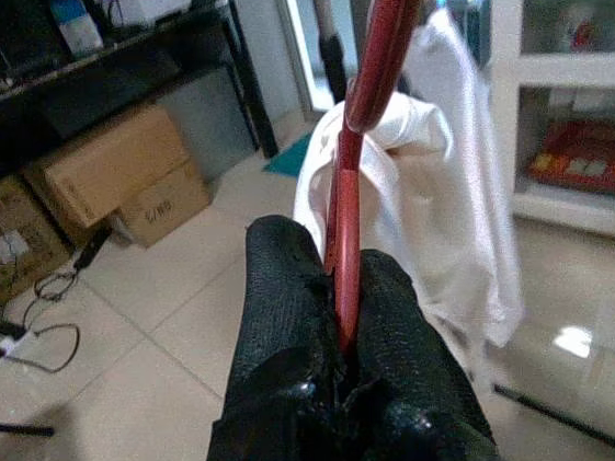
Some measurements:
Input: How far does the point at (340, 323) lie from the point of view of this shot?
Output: 69 millimetres
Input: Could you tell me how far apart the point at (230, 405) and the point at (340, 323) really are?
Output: 20 millimetres
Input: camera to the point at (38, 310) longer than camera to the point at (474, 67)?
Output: yes
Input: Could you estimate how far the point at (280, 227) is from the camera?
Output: 93 millimetres
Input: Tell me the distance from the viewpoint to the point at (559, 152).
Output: 1173 millimetres
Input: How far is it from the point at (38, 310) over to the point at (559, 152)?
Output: 1744 millimetres
